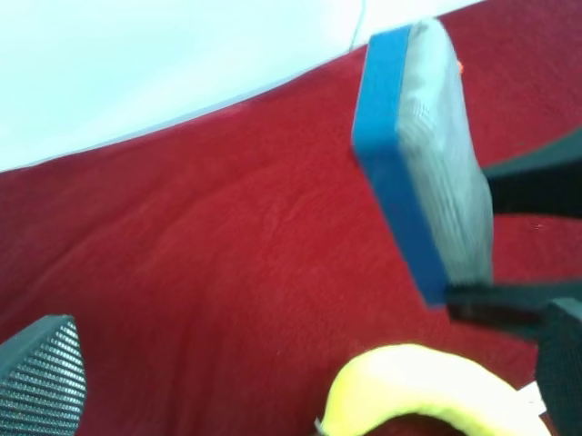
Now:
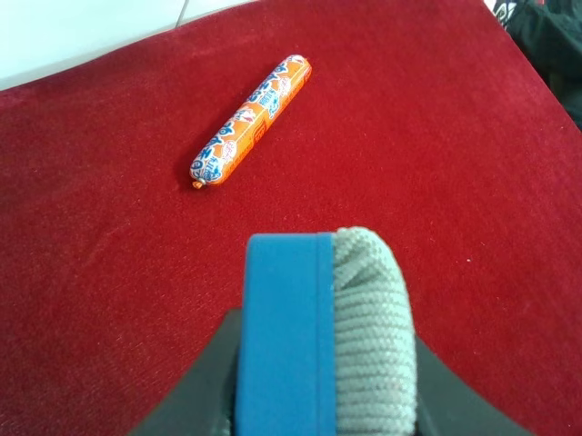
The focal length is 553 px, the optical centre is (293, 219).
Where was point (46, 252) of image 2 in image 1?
[261, 208]
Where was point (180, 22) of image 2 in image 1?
[352, 48]
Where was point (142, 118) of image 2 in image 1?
[324, 117]
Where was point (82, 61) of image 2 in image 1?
[280, 83]
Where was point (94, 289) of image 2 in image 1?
[294, 234]
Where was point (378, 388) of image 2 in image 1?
moved
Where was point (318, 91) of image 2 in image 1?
[471, 88]
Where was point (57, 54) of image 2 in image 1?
[263, 79]
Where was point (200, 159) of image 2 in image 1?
hidden
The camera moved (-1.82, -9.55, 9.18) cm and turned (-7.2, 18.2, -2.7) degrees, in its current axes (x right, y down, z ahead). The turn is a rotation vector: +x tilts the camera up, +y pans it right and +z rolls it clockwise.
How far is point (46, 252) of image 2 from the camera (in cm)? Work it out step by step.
Same point in image 1: (261, 208)
Lens distortion: small
Corrected for the turn = (261, 208) rotated by (7.2, -18.2, 2.7) degrees = (76, 128)
Shift in y = 128 − 252 = -124 px
Pixels from centre = 128 − 219 = -91 px
Depth = (focal length × move down − pixels from centre × move ahead) ÷ shift = (553 × (-9.55) − (-91) × 9.18) ÷ (-124) = (-5281.15 − (-835.38)) ÷ (-124) = -4445.77 ÷ (-124) = 35.9 cm
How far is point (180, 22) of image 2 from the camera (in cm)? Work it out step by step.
Same point in image 1: (352, 48)
Lens distortion: small
Corrected for the turn = (352, 48) rotated by (7.2, -18.2, 2.7) degrees = (183, -36)
Shift in y = -36 − 22 = -58 px
Pixels from centre = -36 − 219 = -255 px
Depth = (focal length × move down − pixels from centre × move ahead) ÷ shift = (553 × (-9.55) − (-255) × 9.18) ÷ (-58) = (-5281.15 − (-2340.9)) ÷ (-58) = -2940.25 ÷ (-58) = 50.7 cm
